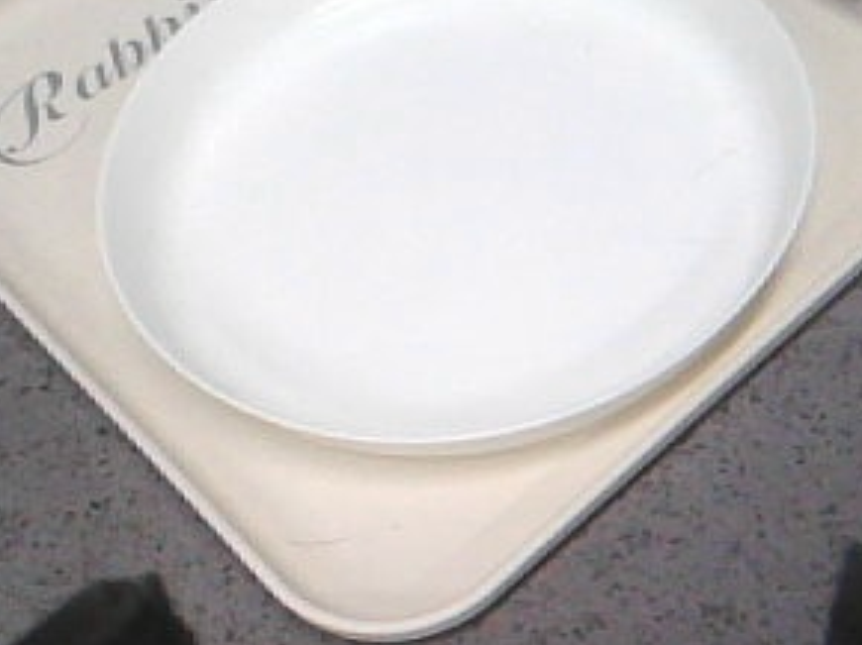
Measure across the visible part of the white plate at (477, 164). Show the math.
True span ≈ 18.0 cm
Edges: (103, 234), (811, 125)
Span in the image = sqrt((811 - 103)^2 + (234 - 125)^2) = 716 px
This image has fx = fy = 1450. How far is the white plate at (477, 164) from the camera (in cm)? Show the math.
Depth = focal length * true span / span in the image = 1450 * 18.0 / 716 = 36.5 cm
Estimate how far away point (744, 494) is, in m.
0.326
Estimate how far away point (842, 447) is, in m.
0.331
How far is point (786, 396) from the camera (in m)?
0.340
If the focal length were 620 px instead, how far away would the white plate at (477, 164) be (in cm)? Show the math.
Depth = focal length * true span / span in the image = 620 * 18.0 / 716 = 15.6 cm
